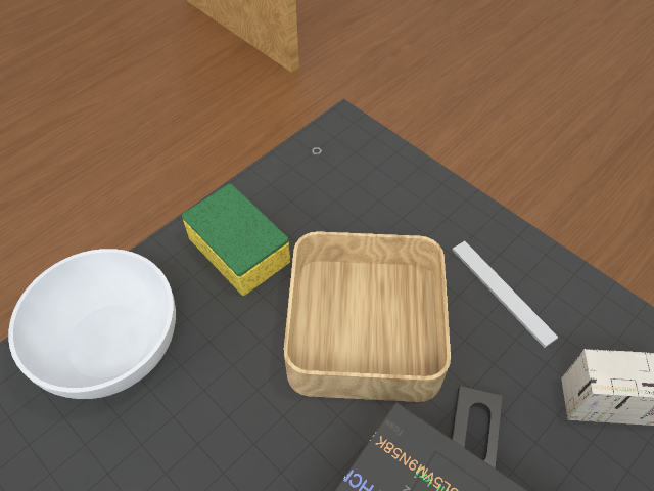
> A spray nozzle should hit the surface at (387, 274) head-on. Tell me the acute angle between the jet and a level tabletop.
~90 degrees.
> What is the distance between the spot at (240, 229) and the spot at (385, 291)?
~0.145 metres.
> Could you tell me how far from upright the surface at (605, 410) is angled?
~0 degrees.
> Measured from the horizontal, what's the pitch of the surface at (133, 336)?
~0 degrees.
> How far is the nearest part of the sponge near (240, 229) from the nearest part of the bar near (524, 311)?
~0.157 metres.
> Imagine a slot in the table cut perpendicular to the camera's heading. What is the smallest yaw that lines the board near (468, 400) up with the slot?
~76 degrees.
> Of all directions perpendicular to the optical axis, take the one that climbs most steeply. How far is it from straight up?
~55 degrees.
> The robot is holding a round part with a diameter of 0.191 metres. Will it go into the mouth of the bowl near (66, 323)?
Nope.
